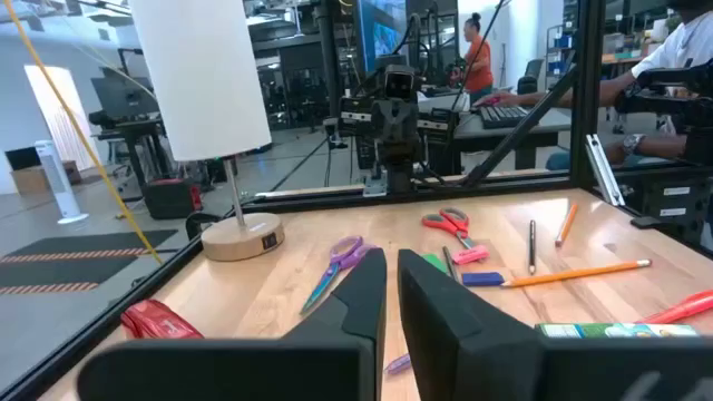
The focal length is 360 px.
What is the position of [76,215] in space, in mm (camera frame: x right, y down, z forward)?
(-3083, 123, 3892)

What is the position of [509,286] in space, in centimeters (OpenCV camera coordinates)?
(17.7, 9.7, 42.3)

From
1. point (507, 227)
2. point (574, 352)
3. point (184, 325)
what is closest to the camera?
point (574, 352)

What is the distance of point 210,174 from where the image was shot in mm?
4262

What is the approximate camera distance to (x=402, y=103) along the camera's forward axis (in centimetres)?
56.8

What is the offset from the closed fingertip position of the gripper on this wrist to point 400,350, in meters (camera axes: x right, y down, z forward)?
(0.030, 0.121, 0.237)

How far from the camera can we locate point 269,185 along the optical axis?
12.912 feet

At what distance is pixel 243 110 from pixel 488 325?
55.0cm

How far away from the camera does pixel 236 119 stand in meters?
0.542

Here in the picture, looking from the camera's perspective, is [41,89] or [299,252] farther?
[41,89]

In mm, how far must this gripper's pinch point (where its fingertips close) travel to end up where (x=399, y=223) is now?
549

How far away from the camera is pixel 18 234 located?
3.756 metres

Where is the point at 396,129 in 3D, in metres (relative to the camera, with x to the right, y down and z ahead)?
(0.056, -0.113, 0.547)

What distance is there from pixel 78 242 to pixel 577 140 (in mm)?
4079

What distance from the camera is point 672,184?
27.32 inches

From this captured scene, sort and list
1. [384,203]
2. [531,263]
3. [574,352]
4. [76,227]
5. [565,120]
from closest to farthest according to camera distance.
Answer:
[574,352]
[531,263]
[384,203]
[565,120]
[76,227]

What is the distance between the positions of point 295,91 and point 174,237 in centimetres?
250.2

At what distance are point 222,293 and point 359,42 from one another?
0.940 m

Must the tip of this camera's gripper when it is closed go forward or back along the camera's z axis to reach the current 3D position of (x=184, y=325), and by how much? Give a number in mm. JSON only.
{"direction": "forward", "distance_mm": 213}

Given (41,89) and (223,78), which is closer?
(223,78)

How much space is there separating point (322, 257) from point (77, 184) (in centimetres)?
627.9

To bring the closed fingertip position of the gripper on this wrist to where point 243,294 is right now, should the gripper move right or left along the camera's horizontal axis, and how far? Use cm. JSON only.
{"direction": "left", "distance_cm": 16.5}

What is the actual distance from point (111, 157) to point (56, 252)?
6.175ft

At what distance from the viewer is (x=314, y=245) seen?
1.984ft

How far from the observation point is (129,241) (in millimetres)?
3235

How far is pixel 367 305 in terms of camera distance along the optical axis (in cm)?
7.0

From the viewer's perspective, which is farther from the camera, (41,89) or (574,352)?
(41,89)
